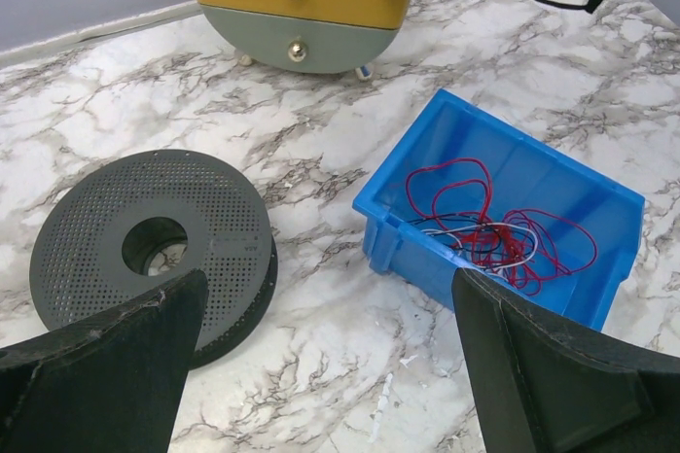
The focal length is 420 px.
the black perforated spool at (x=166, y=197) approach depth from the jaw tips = 18.3 cm
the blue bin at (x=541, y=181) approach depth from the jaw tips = 20.4 cm
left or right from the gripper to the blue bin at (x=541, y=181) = Right
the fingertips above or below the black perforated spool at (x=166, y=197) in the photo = Below
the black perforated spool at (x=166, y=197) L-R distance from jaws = 15.9 cm to the left
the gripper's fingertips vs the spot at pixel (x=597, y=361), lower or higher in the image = Higher
